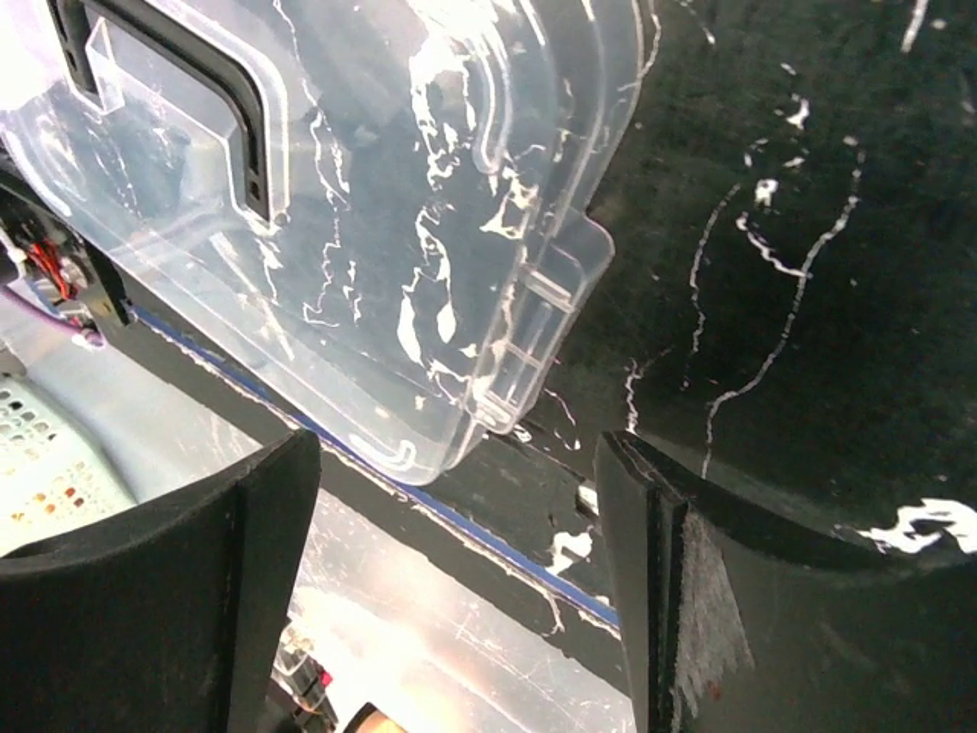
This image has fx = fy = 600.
**If the image were spun half a turn in its own plane, would the lid at <351, 184> lie to the right or left of the black handle at <150, 26>?**
left

**Should a centred tool travel towards or away from the left side of the frame to grab the black handle at <150, 26>?**
towards

